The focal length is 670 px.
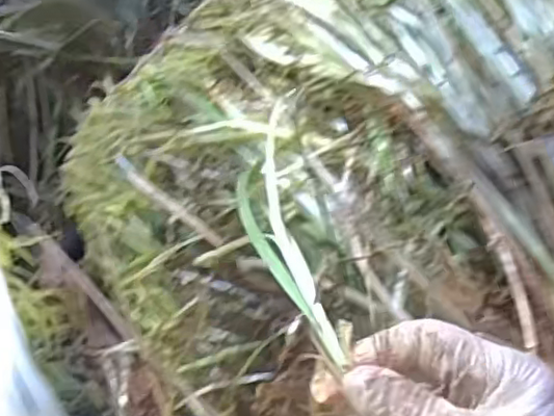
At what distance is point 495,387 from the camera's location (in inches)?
10.29

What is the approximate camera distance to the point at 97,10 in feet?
3.590

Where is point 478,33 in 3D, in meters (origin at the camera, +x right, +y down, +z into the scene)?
(0.151, -0.131, 0.527)

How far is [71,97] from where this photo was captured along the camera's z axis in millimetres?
934

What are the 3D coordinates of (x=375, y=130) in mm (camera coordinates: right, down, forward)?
(72, -57, 503)

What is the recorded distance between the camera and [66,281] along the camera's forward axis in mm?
611

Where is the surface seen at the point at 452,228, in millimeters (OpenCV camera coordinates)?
(118, 14, 466)

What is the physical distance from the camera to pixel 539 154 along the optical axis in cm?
46.2

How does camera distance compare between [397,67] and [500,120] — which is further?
[397,67]

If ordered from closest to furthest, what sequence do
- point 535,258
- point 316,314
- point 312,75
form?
1. point 316,314
2. point 535,258
3. point 312,75

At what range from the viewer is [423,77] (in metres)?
0.507

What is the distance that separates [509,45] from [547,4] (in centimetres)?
8.9

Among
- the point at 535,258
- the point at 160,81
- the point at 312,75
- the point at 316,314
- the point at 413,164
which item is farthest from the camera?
the point at 160,81

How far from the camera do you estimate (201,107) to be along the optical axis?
60.6cm

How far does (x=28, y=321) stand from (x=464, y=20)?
1.389ft

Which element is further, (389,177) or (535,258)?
(389,177)

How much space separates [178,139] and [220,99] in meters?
0.061

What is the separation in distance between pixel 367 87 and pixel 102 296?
1.006 feet

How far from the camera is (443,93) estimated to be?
19.40 inches

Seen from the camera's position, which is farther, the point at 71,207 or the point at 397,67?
the point at 71,207

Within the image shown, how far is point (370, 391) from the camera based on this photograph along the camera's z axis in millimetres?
265

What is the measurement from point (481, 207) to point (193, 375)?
245mm

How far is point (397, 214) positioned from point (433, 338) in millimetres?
205
